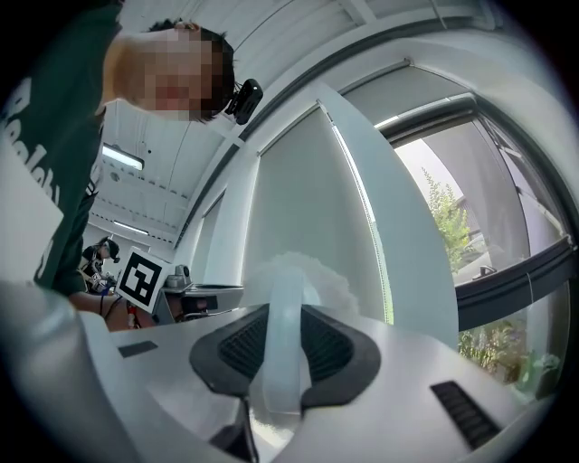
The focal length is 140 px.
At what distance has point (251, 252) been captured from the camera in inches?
31.72

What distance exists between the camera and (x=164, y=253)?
132.84 inches

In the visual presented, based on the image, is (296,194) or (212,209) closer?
(296,194)

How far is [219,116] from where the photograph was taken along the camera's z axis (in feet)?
3.38

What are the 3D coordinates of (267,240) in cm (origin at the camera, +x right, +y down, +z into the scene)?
(-12.2, 1.9, 73.0)

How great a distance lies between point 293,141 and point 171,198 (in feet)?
7.87

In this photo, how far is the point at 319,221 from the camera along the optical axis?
52.3 centimetres

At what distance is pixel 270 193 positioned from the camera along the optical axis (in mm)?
855

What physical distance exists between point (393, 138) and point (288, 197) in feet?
2.01

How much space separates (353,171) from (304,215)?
0.27m

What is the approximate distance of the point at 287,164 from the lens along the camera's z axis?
83.7 centimetres

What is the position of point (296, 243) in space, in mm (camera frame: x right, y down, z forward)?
(26, 30, 574)

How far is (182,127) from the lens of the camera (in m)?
1.06

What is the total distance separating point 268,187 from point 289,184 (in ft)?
0.74

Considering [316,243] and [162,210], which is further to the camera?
[162,210]

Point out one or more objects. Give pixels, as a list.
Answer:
- pale handle (282, 347)

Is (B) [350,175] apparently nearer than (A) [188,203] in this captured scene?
Yes

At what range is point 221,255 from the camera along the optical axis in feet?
2.56
